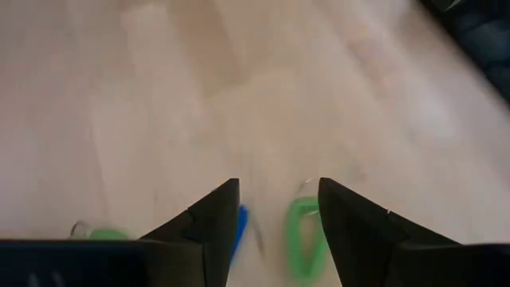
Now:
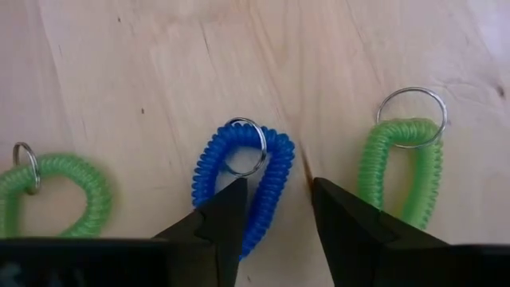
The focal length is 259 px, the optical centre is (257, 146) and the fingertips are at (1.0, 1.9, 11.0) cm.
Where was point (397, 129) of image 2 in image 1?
[305, 203]
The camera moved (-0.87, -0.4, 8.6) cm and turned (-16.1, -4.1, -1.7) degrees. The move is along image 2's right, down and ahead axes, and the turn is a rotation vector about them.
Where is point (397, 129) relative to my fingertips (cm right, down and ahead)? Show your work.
In image 1: (305, 203)
Lens distortion: small
With the camera's turn undone = (305, 203) rotated by (16.1, 4.1, 1.7) degrees = (323, 131)
Disparity in x = 323 - 397 = -74 px
Pixels from centre = 323 - 257 = 66 px
Depth = (focal length · move right - pixels from centre · move ahead) / disparity = (259 · (-0.87) - 66 · 8.6) / (-74) = (-225.33 - 567.6) / (-74) = -792.93 / (-74) = 10.7 cm
Right of the camera = (x - centre x) · depth / focal length = (397 - 257) · 10.7 / 259 = 5.8 cm
Down from the camera = (y - centre y) · depth / focal length = (129 - 146) · 10.7 / 259 = -0.7 cm
Offset = (right, down, depth) - fingertips = (5.8, -0.7, 10.7) - (1.0, 1.9, 11.0) = (4.8, -2.6, -0.3) cm
Is that point where the fingertips would close? no
